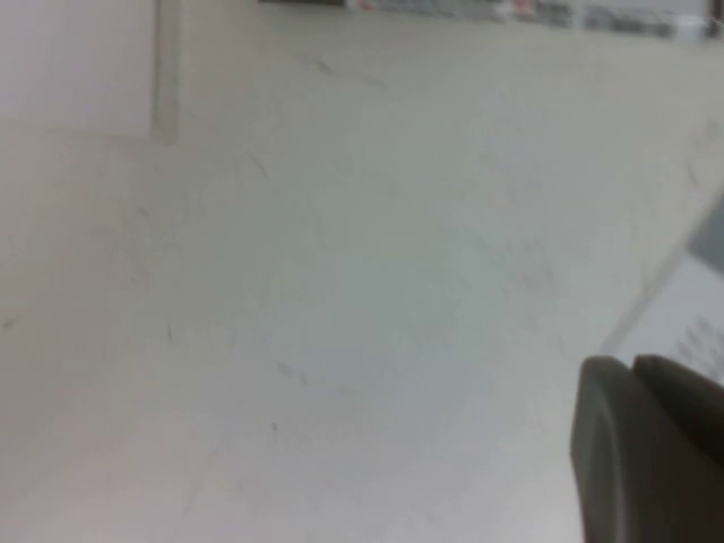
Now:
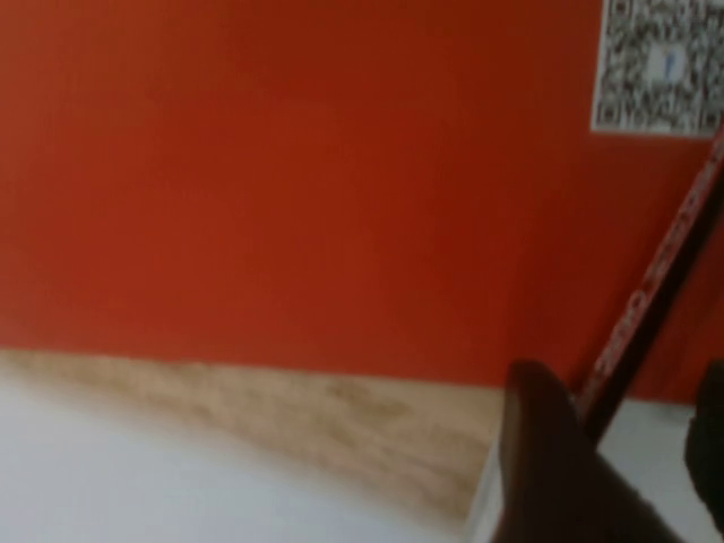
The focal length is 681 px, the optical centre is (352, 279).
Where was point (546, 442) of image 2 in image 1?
on the gripper
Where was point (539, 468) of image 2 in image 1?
on the gripper
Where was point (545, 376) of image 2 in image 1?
on the gripper
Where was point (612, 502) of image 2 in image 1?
on the gripper
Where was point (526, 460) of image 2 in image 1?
on the gripper
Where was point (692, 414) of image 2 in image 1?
on the gripper
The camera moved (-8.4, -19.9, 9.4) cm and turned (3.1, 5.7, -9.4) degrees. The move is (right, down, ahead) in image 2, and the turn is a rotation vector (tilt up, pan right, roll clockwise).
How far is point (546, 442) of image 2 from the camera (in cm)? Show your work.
Match in image 1: it moves with the camera, so can't triangulate
Depth by eye ≈ 8.2 cm
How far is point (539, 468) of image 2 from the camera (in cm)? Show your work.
Match in image 1: it moves with the camera, so can't triangulate
Depth by eye ≈ 7.5 cm
